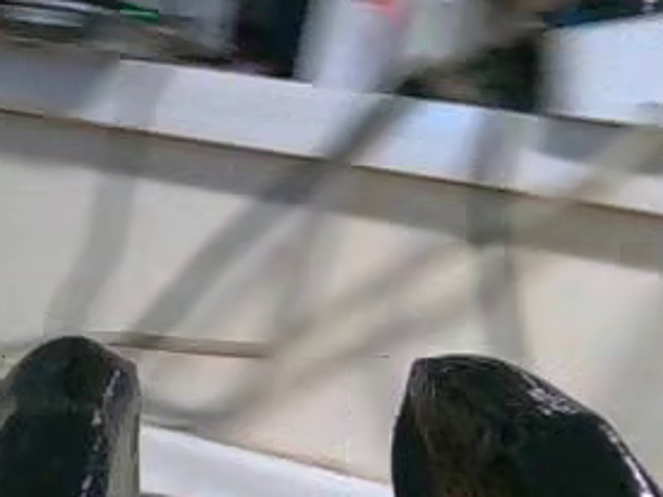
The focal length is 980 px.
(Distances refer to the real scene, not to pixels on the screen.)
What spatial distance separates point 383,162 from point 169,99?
0.12 metres

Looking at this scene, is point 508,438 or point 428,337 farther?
point 428,337

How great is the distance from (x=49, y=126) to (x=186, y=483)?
216mm

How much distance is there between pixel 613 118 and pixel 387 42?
0.14m

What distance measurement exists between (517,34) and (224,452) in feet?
0.87

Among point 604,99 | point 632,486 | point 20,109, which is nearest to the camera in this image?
point 632,486

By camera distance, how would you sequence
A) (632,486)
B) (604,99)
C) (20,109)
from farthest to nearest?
(20,109)
(604,99)
(632,486)

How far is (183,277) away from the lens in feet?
1.73

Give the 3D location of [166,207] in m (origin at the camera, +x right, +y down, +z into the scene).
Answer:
(-0.092, -0.023, 0.526)

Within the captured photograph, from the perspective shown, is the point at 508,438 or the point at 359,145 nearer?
the point at 508,438

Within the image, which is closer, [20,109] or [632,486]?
[632,486]

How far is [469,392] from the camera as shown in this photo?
0.296ft

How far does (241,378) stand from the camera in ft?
1.73

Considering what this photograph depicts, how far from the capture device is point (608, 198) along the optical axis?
45.9cm

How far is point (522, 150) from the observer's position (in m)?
0.46

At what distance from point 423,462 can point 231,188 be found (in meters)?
0.43

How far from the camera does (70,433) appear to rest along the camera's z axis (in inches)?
2.87

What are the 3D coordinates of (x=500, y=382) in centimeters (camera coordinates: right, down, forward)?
(1.5, 1.2, 9.1)

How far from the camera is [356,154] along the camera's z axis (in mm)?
478

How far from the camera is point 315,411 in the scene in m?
0.52

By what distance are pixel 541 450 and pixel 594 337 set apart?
1.420 feet

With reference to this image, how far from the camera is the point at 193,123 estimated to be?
19.44 inches

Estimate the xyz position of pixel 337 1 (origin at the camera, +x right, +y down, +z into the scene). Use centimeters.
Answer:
(0.1, -13.5, 53.6)
